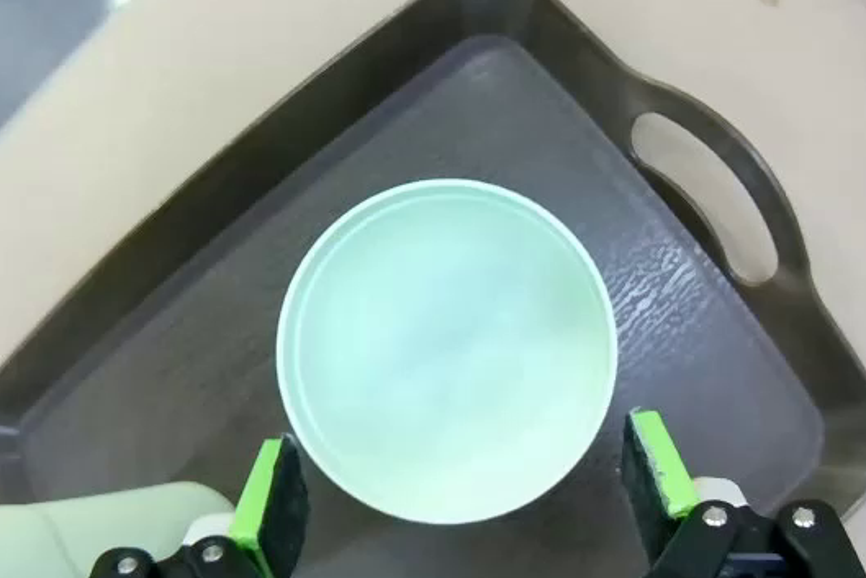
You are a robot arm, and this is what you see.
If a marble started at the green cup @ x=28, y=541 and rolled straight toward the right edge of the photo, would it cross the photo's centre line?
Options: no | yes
yes
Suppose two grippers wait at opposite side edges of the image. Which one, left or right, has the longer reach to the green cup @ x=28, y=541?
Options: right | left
right
